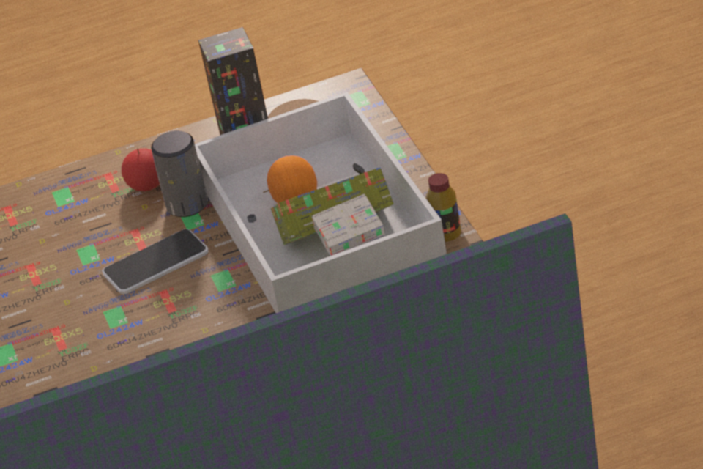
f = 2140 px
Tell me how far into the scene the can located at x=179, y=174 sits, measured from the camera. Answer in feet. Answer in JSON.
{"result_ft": 10.6}
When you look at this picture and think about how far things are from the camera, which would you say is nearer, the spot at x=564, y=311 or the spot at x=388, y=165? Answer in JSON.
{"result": "spot at x=564, y=311"}
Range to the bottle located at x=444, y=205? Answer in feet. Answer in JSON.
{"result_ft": 10.1}
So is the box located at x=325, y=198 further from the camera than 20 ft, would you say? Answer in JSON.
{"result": false}
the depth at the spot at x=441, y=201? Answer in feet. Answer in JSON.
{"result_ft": 10.1}
